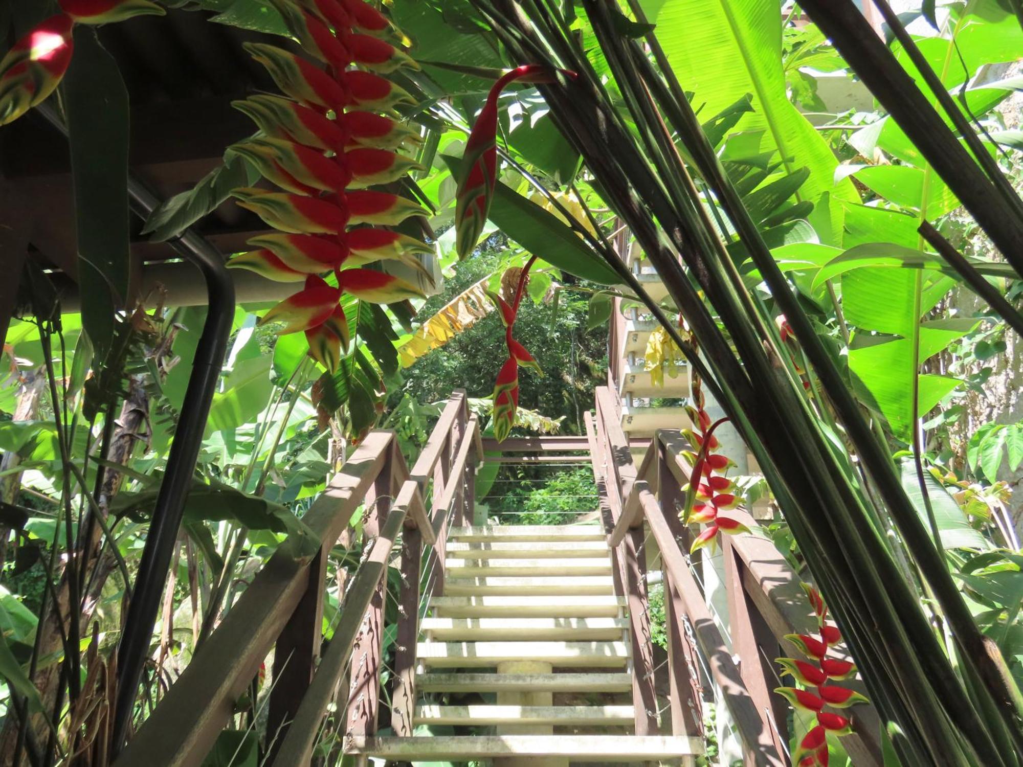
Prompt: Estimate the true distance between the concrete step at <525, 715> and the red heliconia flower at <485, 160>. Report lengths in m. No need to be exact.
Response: Roughly 3.3 metres.

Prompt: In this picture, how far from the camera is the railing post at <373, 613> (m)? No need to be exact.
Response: Roughly 3.3 metres.

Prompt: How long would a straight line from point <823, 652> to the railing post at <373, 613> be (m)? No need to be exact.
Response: Roughly 2.0 metres.

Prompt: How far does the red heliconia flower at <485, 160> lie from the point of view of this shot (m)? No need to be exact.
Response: Roughly 1.0 metres.

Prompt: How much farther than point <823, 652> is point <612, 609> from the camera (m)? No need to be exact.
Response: Roughly 3.0 metres.

